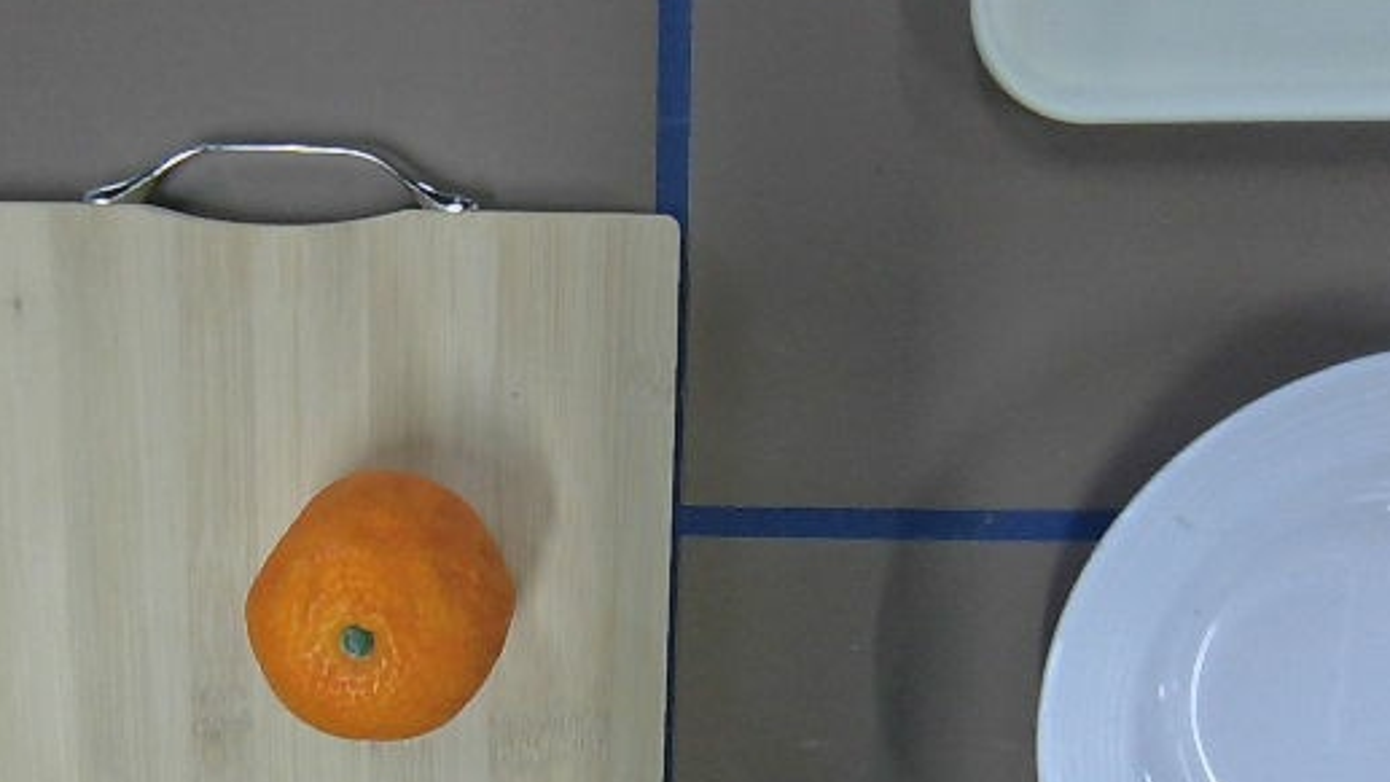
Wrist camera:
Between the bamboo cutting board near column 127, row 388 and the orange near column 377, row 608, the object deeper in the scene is the bamboo cutting board.
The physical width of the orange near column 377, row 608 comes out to 6.7 cm.
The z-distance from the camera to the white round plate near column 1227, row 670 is 38.4 cm.
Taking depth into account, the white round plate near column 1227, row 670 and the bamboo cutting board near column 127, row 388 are 35.0 cm apart.
